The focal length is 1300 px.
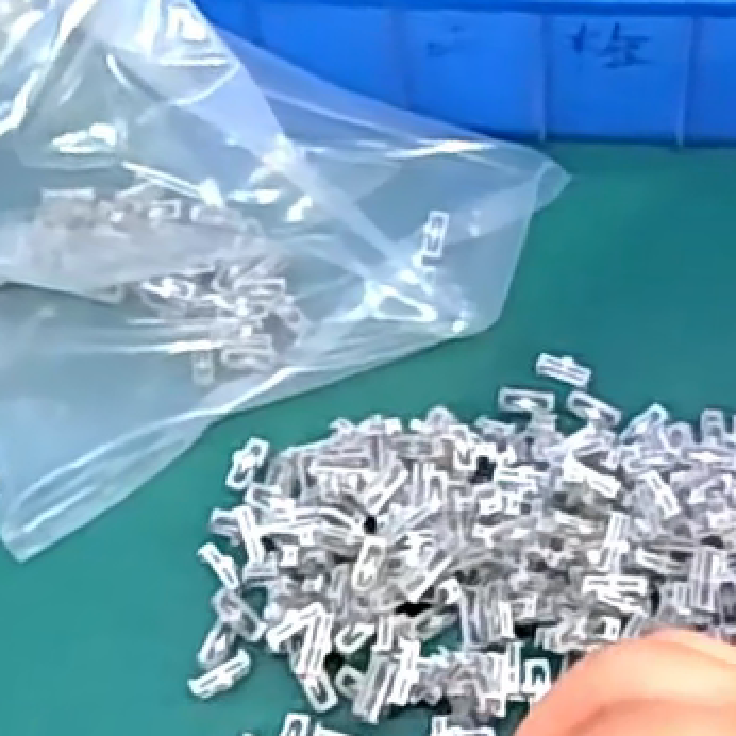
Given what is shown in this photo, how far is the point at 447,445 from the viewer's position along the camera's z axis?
362 mm

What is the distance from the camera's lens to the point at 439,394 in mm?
384

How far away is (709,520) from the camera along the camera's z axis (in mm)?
327

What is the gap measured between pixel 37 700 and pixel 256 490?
79 mm

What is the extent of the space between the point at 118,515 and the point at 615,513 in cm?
14.1

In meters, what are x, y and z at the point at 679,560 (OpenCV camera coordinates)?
(0.081, 0.050, 0.331)

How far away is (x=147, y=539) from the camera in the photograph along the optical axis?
370 mm

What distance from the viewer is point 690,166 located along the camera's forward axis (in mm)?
432

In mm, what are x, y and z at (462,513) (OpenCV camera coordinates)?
(25, 39, 347)

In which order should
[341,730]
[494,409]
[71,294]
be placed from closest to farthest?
1. [341,730]
2. [494,409]
3. [71,294]

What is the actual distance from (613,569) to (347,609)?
6.9 cm

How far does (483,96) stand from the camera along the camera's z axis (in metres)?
0.431

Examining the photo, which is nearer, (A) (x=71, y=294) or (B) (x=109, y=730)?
(B) (x=109, y=730)

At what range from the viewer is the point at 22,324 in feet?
1.352

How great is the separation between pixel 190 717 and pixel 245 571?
4.1cm

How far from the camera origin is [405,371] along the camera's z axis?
1.282ft

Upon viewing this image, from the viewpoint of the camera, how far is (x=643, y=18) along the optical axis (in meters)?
0.399

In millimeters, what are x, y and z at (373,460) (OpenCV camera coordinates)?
(2, 26, 364)

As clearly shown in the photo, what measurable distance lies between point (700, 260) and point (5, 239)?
221 mm

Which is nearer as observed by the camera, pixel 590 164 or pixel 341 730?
pixel 341 730

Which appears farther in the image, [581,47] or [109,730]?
[581,47]

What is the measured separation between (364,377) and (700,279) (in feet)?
0.364

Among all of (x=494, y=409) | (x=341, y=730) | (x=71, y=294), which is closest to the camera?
(x=341, y=730)
